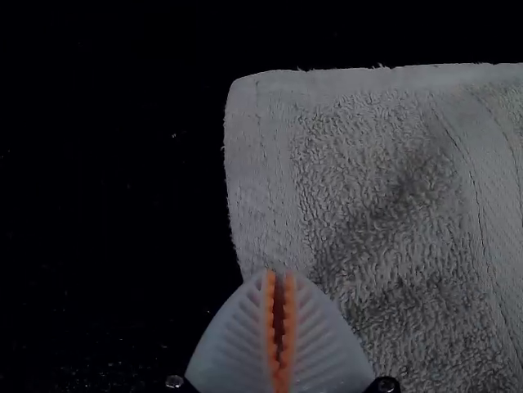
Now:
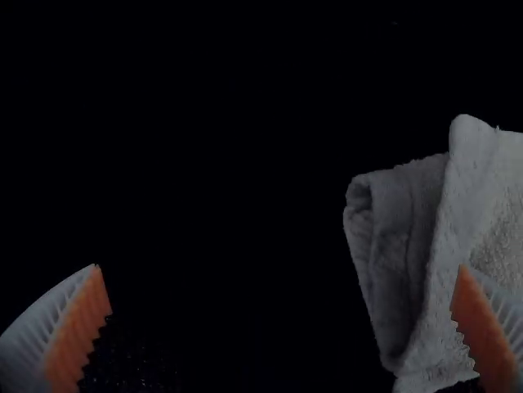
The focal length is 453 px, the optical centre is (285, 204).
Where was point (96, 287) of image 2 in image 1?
on the gripper
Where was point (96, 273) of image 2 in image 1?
on the gripper
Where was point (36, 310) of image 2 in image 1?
on the gripper
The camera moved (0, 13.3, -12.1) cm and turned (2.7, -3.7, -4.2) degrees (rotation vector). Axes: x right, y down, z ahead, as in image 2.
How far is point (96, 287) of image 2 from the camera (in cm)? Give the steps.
Same point in image 1: it moves with the camera, so can't triangulate
Depth ≈ 10.5 cm
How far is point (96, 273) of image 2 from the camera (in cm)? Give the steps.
Same point in image 1: it moves with the camera, so can't triangulate
Depth ≈ 10.6 cm
